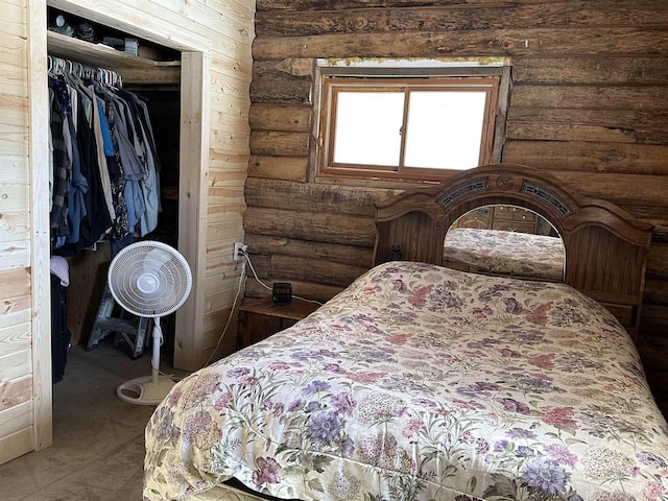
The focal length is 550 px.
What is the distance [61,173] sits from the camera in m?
2.67

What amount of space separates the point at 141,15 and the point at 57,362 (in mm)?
2018

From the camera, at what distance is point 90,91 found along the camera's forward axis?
2965mm

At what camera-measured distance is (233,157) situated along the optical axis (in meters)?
3.66

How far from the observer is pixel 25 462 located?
2.36 metres

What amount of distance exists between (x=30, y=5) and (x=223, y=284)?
201 centimetres

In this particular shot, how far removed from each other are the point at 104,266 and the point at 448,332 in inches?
105

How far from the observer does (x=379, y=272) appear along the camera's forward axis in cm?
294

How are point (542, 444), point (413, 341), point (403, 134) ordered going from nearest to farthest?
point (542, 444), point (413, 341), point (403, 134)

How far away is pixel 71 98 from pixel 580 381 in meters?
2.69

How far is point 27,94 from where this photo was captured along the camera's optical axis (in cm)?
225

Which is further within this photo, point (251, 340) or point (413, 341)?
point (251, 340)

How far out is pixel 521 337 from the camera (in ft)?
7.64

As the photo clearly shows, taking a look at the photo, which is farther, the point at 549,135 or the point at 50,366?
the point at 549,135

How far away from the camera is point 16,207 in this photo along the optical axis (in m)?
2.26

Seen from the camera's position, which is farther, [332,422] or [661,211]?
[661,211]

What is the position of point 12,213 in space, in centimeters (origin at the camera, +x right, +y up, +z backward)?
(-132, 15, -225)

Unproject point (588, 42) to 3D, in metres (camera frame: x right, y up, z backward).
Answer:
(1.39, 1.14, -2.99)

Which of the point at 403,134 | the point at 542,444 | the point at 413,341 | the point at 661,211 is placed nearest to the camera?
the point at 542,444

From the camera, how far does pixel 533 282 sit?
2.80m

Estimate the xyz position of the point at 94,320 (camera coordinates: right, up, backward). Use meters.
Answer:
(-1.70, -0.50, -3.88)

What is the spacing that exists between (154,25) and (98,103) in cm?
53

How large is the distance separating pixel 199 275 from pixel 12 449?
1.42 metres
